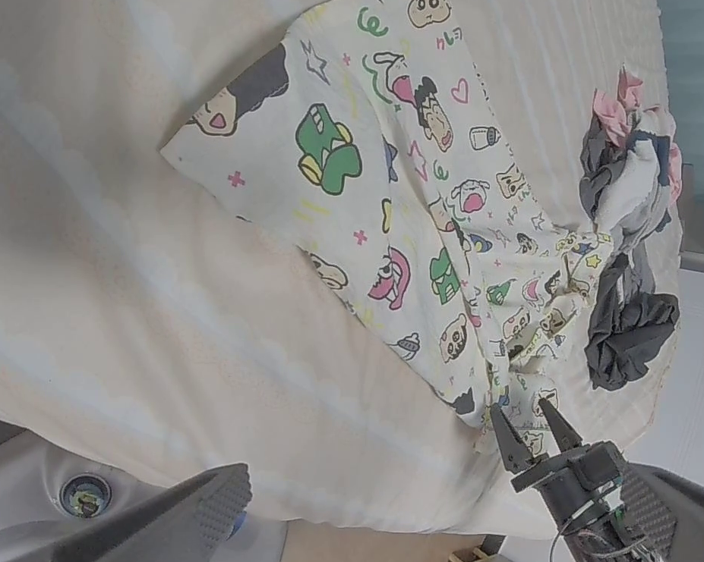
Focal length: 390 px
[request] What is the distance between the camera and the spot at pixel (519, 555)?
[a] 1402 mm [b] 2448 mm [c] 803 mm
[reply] a
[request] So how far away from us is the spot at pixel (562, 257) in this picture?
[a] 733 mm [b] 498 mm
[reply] b
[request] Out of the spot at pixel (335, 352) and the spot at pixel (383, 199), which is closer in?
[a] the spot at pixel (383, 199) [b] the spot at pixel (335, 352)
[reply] a
